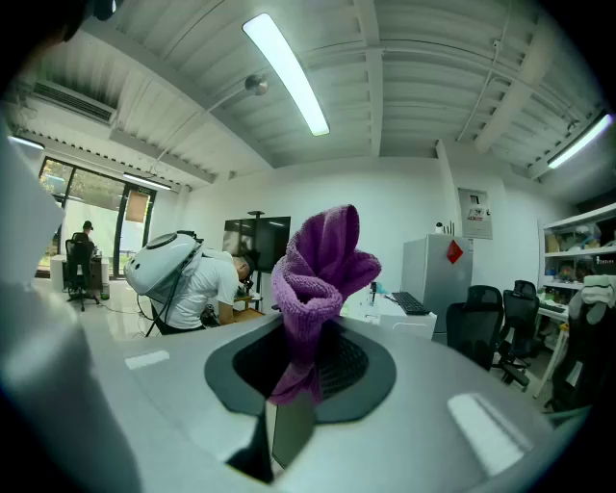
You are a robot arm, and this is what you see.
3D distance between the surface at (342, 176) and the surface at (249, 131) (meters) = 1.40
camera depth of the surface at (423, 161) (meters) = 1.45
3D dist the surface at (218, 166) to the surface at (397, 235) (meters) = 3.22
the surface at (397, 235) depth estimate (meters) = 1.52
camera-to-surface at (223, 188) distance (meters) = 2.64
